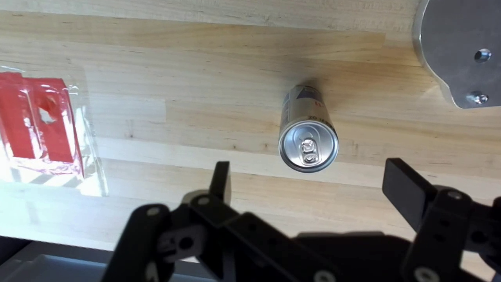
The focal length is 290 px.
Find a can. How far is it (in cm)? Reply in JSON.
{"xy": [308, 142], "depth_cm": 25.0}
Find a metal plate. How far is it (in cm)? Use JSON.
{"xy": [456, 32], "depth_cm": 30.8}
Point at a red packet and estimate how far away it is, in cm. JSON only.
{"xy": [37, 122], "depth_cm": 43.9}
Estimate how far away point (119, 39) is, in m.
0.376
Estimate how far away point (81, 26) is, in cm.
37.6
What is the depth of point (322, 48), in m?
0.347
